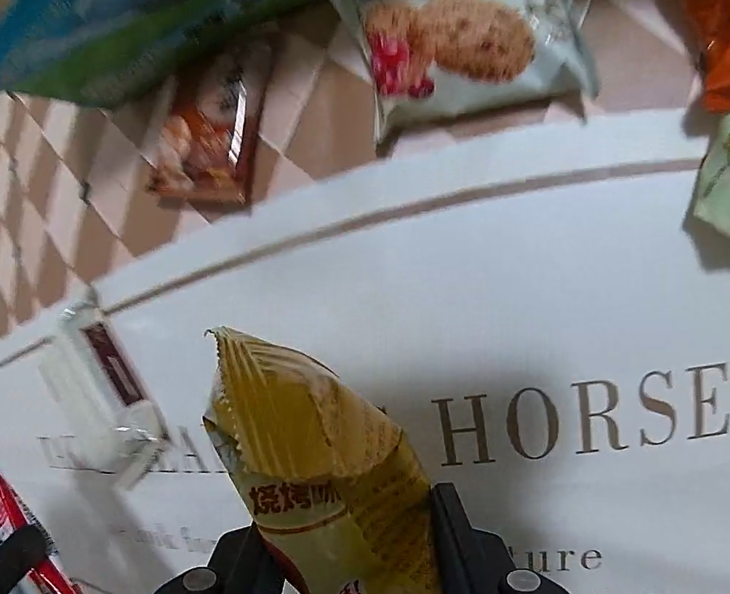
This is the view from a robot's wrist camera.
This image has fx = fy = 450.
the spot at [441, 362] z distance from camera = 17.4 centimeters
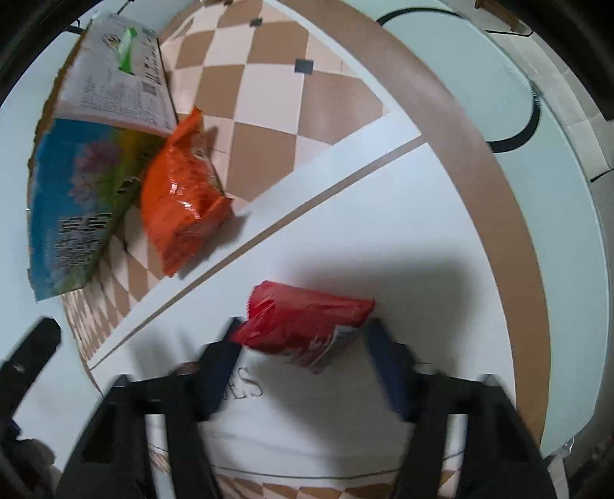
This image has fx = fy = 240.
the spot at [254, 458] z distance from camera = 19.1 centimeters
